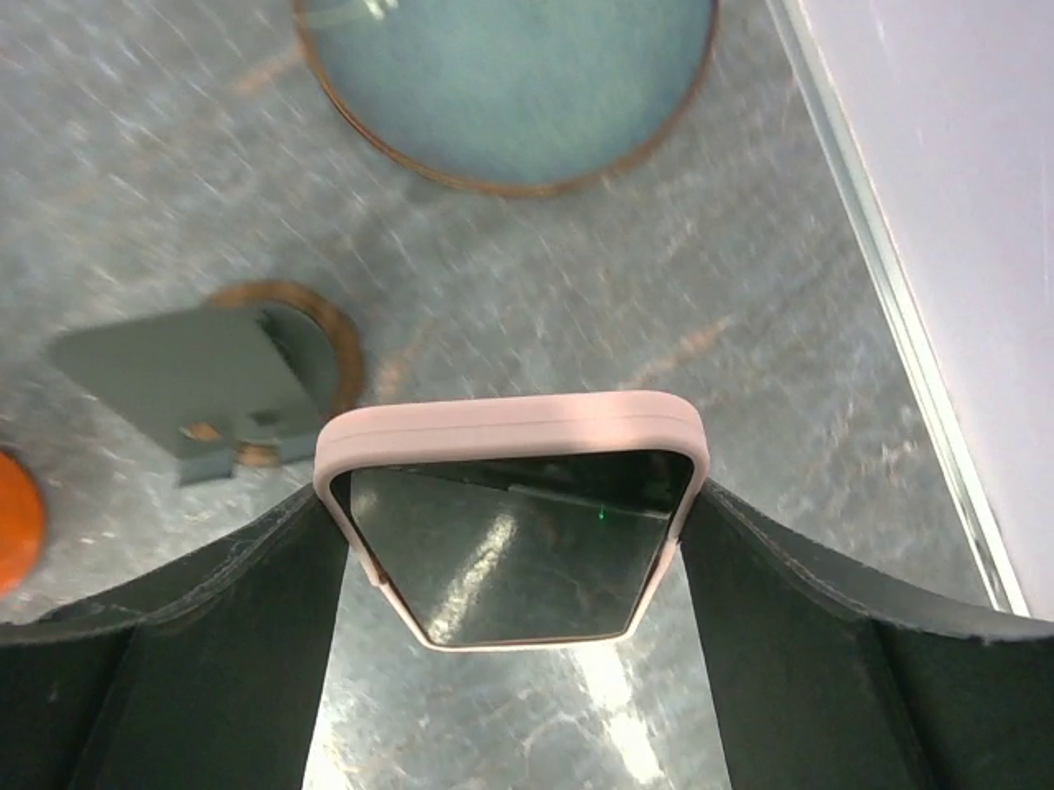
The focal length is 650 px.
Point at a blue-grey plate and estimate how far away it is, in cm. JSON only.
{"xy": [503, 83], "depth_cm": 33.4}
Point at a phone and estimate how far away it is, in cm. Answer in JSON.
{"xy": [511, 511], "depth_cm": 12.8}
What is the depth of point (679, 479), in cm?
11.8
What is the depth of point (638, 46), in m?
0.335
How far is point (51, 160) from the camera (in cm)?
32.0
